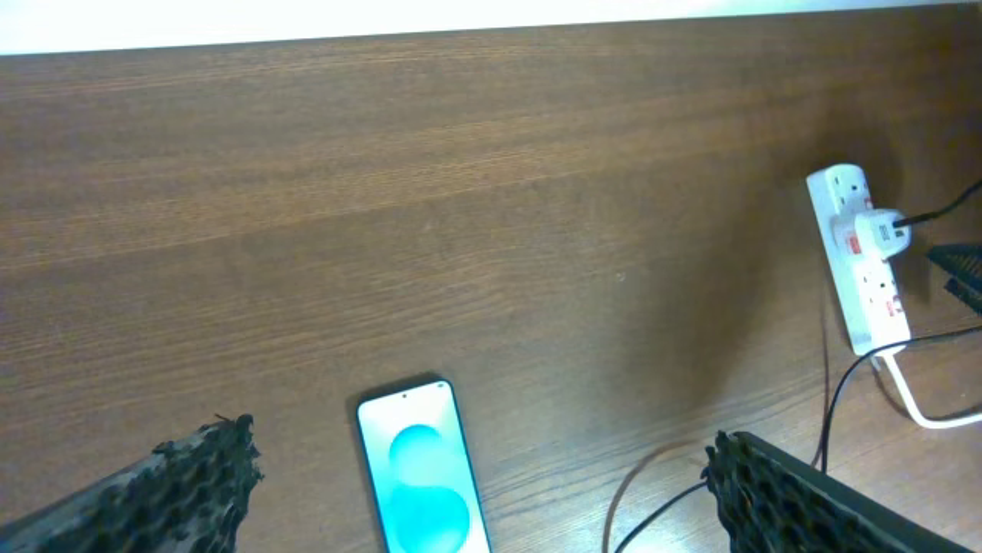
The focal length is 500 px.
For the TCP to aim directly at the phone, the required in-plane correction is 1.9 inches left and 9.5 inches down.
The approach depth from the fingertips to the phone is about 7.4 inches.
